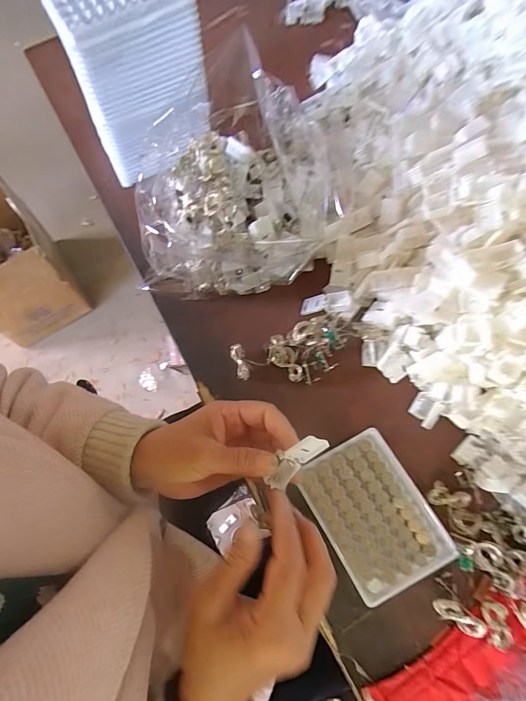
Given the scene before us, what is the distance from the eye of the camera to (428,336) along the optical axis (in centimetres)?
36.9

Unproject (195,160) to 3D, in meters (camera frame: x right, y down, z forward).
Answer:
(-0.071, -0.186, 0.383)

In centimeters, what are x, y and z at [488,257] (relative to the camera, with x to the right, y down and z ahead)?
(19.6, -7.6, 34.1)

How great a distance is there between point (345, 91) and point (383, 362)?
37.4 cm

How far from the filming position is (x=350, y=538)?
0.309 m

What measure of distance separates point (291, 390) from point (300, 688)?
351 millimetres

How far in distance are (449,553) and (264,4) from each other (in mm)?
953

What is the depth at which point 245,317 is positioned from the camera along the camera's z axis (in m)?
0.417

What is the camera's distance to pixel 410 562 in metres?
0.302

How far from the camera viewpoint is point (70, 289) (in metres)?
1.098

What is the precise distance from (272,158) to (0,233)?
118.1 cm

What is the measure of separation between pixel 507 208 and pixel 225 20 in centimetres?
56.1

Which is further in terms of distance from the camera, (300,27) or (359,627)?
(300,27)

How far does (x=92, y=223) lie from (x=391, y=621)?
1533 millimetres

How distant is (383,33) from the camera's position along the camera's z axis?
0.499 metres

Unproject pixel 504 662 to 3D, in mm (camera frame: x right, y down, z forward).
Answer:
(196, 258, 275)

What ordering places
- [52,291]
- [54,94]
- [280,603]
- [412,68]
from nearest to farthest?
[280,603], [412,68], [54,94], [52,291]

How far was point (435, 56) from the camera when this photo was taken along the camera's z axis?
1.443 ft

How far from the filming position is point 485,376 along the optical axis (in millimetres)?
314

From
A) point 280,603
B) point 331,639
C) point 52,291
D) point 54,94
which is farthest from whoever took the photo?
point 52,291

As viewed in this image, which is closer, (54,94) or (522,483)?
(522,483)

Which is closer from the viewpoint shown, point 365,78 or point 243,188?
point 243,188

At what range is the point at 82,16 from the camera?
0.359m
